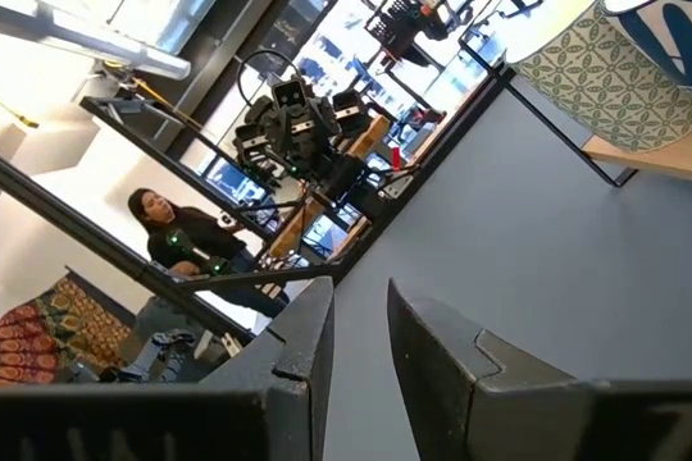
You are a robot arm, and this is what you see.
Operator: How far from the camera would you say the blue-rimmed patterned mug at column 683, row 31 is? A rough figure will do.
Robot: 168 millimeters
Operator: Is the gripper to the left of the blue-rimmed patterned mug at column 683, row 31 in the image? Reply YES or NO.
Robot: YES
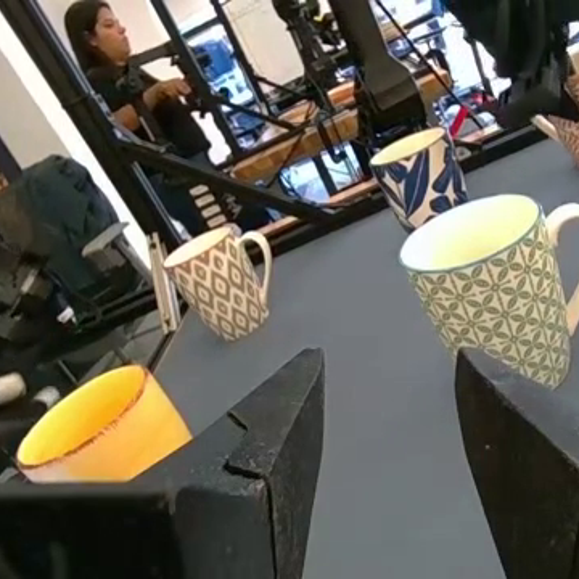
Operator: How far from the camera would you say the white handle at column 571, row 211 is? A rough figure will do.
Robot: 291 millimeters
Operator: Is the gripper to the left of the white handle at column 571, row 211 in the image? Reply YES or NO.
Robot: YES
